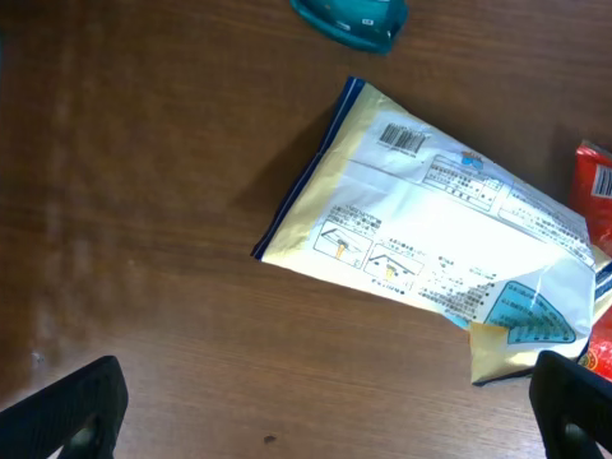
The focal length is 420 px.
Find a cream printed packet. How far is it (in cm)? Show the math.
Pixel: (432, 228)
Edge pixels: (307, 168), (590, 331)
Apparent size = sqrt((590 - 307)^2 + (331 - 168)^2) = 327 px
Real size ≈ 18.2 cm
Depth = focal length * real size / apparent size = 420 * 18.2 / 327 = 23.4 cm
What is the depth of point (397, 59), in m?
0.281
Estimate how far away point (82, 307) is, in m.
0.303
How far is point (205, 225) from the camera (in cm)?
29.5
